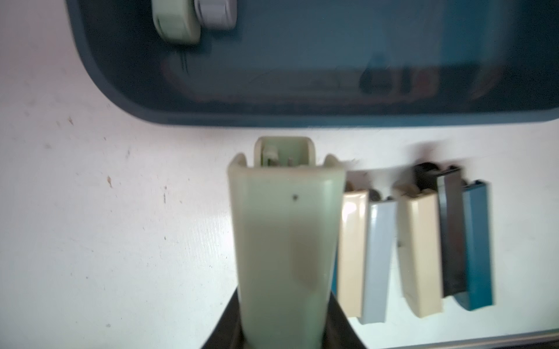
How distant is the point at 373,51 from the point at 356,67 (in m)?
0.02

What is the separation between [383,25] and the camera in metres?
0.18

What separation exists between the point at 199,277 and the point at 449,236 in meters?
0.26

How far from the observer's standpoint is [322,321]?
72 mm

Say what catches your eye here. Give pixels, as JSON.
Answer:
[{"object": "pale green pliers", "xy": [287, 236]}, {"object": "storage box", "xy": [212, 119]}]

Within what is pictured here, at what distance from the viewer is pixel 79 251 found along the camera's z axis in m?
0.21

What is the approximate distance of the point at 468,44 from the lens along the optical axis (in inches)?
7.39

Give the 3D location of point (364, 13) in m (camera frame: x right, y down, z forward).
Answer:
(0.078, -0.136, 0.179)

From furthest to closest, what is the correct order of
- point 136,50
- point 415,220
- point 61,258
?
point 61,258
point 415,220
point 136,50

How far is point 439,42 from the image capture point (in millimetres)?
186

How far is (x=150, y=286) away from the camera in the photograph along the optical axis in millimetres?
220

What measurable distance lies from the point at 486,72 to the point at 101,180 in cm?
39.7

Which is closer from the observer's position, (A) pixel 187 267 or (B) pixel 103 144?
(B) pixel 103 144

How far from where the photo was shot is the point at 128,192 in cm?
20.0

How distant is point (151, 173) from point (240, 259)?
0.18 m

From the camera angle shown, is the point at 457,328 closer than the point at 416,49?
No

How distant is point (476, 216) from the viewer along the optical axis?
191mm

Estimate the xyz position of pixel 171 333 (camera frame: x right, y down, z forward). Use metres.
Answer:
(-0.128, 0.180, 0.231)
